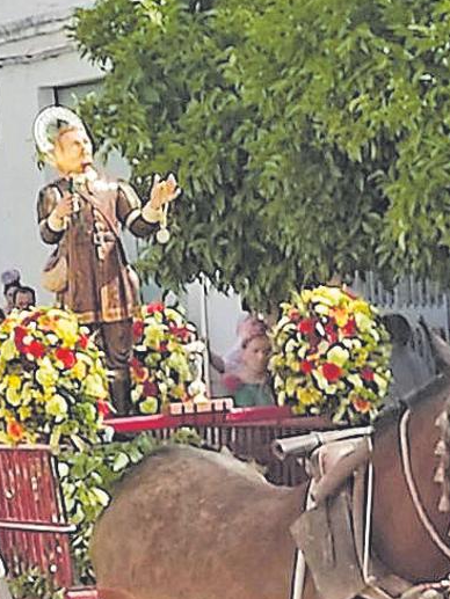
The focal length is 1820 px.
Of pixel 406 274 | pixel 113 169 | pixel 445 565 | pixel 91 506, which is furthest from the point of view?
pixel 113 169

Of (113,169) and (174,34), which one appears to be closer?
(174,34)

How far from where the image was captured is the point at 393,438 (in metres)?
4.81

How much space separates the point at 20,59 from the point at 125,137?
7.92 meters

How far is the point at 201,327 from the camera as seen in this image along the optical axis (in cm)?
1528

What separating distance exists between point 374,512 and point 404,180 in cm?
335

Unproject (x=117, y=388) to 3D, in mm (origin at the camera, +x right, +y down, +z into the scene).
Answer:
(-418, 348, 7075)

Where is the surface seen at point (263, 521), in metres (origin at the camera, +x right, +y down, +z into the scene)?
(0.11, 0.65, 5.31)

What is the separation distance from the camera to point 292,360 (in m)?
6.60

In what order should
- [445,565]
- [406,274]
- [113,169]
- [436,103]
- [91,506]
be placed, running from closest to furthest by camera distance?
[445,565] < [91,506] < [436,103] < [406,274] < [113,169]

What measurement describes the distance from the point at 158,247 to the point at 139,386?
126 inches

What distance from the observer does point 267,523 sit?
5287 millimetres

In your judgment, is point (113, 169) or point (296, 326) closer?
point (296, 326)

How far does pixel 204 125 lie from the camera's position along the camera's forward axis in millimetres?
9643

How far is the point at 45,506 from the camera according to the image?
620 centimetres

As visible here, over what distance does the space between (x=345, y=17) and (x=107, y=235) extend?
5.17 ft

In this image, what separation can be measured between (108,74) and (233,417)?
3845 mm

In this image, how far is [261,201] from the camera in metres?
9.61

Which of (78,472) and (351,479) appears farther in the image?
(78,472)

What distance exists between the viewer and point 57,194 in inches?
280

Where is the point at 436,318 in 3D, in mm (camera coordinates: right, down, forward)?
(1566, 138, 13509)

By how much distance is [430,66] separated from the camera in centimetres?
780

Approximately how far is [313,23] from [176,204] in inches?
82.7
